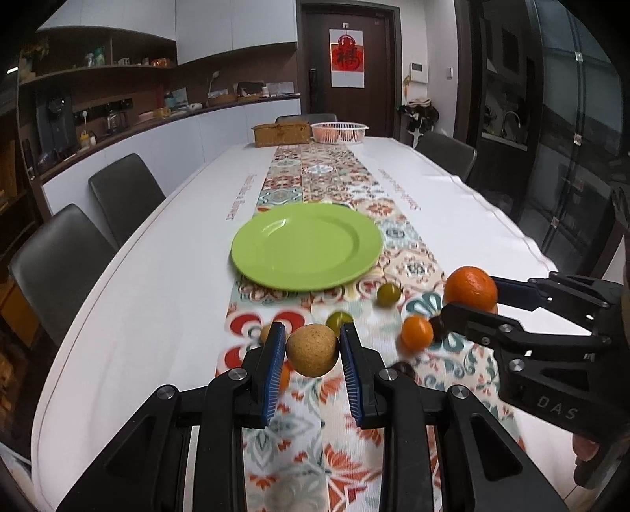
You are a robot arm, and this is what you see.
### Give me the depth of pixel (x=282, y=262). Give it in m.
The camera is 0.327 metres from pixel (x=282, y=262).

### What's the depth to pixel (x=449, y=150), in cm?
Around 69.1 centimetres.

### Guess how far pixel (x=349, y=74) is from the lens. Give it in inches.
Roughly 70.3 inches.

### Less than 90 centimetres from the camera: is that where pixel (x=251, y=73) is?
no

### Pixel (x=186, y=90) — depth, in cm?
About 158.7 centimetres from the camera.

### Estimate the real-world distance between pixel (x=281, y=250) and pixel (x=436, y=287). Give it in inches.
~8.7 inches

